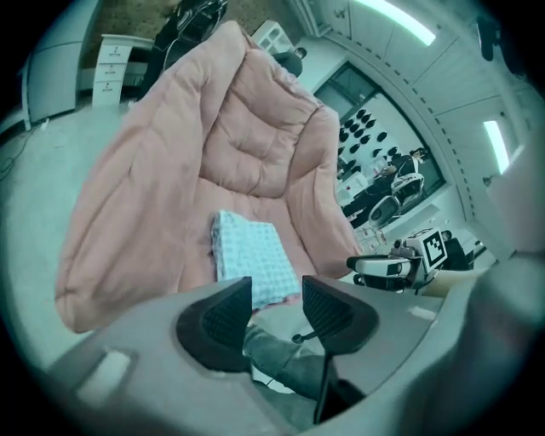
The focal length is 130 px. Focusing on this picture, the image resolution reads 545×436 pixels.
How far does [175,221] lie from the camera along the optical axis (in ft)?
0.47

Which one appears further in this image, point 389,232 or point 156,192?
point 389,232

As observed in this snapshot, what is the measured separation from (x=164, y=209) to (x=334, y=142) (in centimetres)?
61.5

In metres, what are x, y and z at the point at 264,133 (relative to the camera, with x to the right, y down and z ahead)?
(-0.040, -0.303, 0.440)

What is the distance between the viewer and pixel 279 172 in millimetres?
507

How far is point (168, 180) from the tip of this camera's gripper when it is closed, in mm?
166

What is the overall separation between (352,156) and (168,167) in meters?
3.27

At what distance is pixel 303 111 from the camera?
441mm

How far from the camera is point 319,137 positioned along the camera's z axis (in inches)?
19.24

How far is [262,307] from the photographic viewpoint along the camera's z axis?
278 millimetres

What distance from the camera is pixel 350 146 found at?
8.022ft

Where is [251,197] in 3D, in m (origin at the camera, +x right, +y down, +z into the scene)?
(-0.090, -0.063, 0.491)

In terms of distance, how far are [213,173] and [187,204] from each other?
0.719 feet

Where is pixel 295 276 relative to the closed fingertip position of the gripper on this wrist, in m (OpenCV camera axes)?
(0.046, 0.115, 0.210)

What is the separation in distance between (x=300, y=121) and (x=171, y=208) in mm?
561

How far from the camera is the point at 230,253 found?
24.7 cm

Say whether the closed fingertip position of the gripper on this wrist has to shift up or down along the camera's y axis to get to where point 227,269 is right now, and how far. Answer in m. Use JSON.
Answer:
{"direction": "down", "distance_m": 0.052}

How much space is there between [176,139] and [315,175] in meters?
0.45

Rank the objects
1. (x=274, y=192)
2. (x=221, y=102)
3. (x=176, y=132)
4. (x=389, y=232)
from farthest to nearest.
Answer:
(x=389, y=232)
(x=274, y=192)
(x=221, y=102)
(x=176, y=132)

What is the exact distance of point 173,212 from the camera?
0.441ft

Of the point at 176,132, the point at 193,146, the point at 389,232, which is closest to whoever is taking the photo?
the point at 176,132

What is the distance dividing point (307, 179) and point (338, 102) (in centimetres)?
305.9

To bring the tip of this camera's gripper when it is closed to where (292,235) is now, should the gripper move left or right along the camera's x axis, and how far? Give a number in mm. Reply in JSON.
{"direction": "right", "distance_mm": 55}

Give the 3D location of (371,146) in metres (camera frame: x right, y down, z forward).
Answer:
(2.113, -1.473, 2.227)

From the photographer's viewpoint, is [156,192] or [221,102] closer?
[156,192]

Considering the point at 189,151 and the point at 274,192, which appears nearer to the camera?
the point at 189,151

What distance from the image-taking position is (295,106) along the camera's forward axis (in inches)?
16.27
